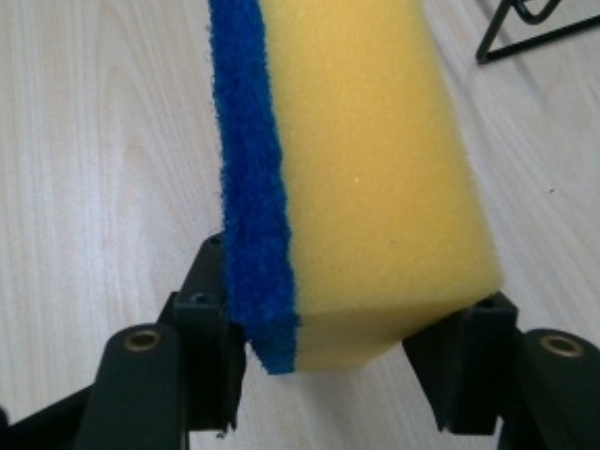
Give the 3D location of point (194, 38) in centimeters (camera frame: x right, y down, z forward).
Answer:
(-4.9, -8.7, 21.0)

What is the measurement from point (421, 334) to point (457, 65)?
15.2cm

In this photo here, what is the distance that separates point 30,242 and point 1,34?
0.373 feet

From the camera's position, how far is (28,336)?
0.541 ft

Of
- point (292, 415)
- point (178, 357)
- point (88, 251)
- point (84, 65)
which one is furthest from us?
point (84, 65)

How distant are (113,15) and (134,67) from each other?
0.035 m

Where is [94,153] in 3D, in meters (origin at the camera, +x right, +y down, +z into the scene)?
(-0.089, -0.031, 0.191)

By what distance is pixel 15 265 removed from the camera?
6.87 inches

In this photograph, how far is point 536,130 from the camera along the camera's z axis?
18.9cm

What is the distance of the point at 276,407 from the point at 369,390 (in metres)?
0.033

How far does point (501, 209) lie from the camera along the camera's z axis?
177 millimetres

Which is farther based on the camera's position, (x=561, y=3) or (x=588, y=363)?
(x=561, y=3)

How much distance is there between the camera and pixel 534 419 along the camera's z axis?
0.068 meters

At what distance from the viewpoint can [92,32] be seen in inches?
8.41

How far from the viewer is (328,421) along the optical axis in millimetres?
154

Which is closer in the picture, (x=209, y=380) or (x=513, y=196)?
(x=209, y=380)

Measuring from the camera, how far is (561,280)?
0.168 metres
